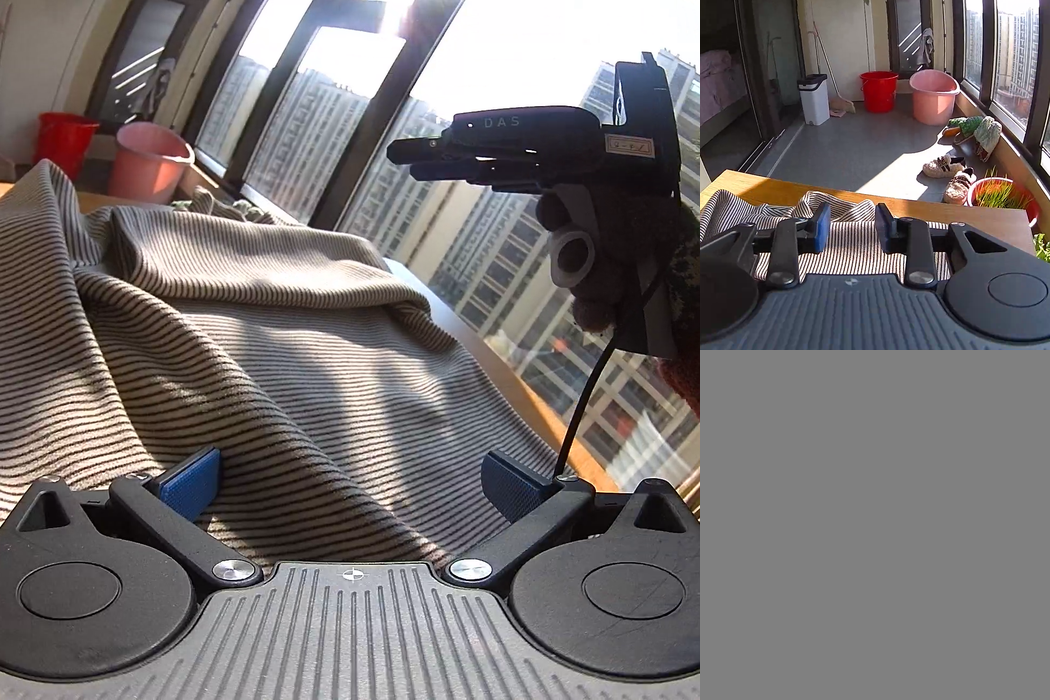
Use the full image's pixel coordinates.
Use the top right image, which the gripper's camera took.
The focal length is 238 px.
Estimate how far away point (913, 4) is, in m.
1.917
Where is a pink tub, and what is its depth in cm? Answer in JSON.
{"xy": [933, 96], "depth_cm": 169.1}
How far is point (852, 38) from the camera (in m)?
2.104
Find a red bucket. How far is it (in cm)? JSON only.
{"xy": [879, 90], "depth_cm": 199.6}
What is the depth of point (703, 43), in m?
1.503
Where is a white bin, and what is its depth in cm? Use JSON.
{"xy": [813, 98], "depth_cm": 185.9}
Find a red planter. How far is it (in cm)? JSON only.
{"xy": [1004, 195], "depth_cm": 87.1}
